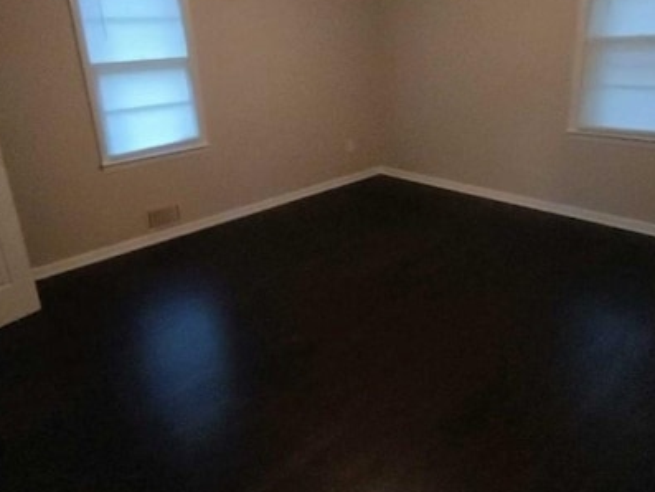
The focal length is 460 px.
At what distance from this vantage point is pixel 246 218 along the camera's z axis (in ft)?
13.5

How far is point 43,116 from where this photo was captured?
2.96m

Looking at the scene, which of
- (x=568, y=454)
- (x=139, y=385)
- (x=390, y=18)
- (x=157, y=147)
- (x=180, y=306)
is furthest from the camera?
(x=390, y=18)

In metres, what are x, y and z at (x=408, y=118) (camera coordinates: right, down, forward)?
(0.85, -1.35, 4.61)

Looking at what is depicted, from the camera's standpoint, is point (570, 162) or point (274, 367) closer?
point (274, 367)

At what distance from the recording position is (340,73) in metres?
4.43

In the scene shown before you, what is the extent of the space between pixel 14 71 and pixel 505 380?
332 centimetres

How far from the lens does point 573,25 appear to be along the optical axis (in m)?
3.20

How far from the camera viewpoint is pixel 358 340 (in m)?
2.41

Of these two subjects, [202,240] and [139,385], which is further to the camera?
[202,240]

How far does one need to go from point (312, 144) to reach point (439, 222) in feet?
5.01

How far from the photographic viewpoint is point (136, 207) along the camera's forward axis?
11.6ft

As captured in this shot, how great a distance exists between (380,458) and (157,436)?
0.89 meters

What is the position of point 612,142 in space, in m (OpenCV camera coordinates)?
(2.13, -0.78, 3.31)

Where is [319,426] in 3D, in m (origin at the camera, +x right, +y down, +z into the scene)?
(-0.03, 0.70, 1.93)

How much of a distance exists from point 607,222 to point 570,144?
66 cm

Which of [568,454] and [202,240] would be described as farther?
[202,240]

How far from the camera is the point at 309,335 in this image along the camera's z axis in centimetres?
247

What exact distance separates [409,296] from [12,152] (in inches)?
106

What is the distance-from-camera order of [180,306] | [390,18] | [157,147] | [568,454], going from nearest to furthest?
[568,454]
[180,306]
[157,147]
[390,18]

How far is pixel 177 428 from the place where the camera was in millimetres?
1974

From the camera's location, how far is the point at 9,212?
261 cm

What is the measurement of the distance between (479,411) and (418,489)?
0.44 m
